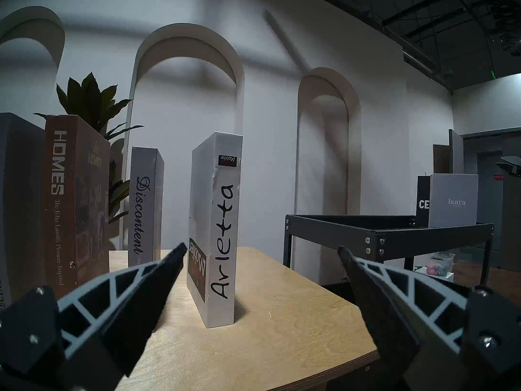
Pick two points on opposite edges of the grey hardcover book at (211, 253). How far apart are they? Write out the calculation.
Actual size ≈ 26.9 cm
Edge pixels: (208, 327), (217, 132)
Size in pixels = √((217 - 208)² + (327 - 132)²) = 195 px
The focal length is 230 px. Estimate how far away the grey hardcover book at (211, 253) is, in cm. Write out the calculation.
Distance = focal length × actual size / size in pixels = 230 × 26.9 / 195 = 31.7 cm
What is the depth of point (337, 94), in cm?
243.8
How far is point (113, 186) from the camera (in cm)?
134.0
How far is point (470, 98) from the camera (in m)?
3.341
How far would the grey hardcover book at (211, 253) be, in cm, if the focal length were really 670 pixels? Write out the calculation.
Distance = focal length × actual size / size in pixels = 670 × 26.9 / 195 = 92.4 cm
